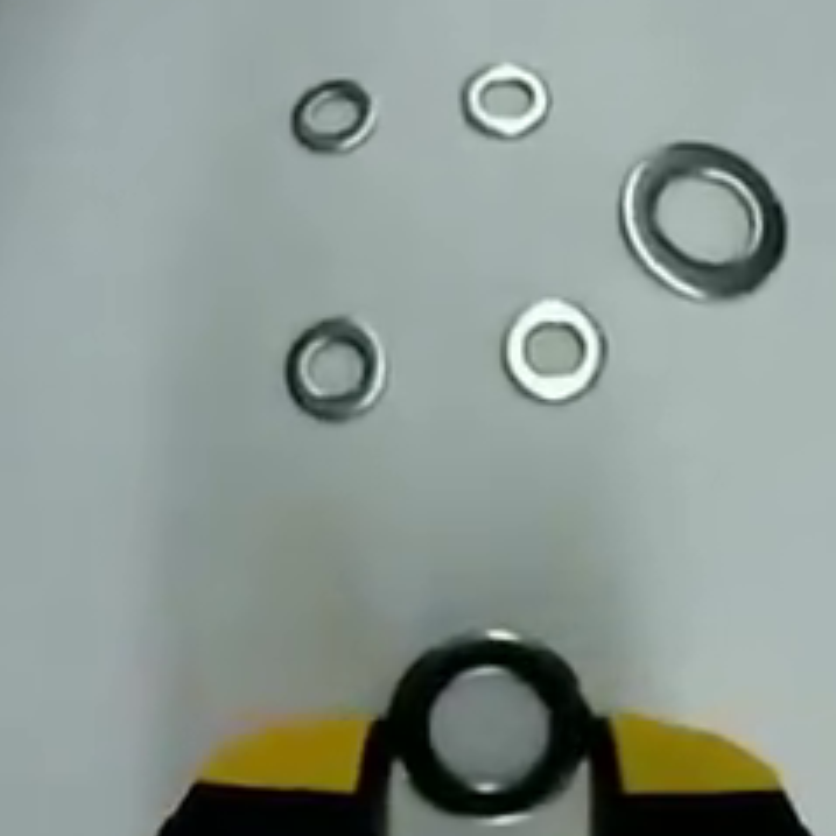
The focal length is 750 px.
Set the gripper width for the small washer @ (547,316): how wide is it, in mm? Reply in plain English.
To fit around the small washer @ (547,316), the fingers should spread 18mm.
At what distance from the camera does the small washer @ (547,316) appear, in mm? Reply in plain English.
The small washer @ (547,316) is at a depth of 138mm.
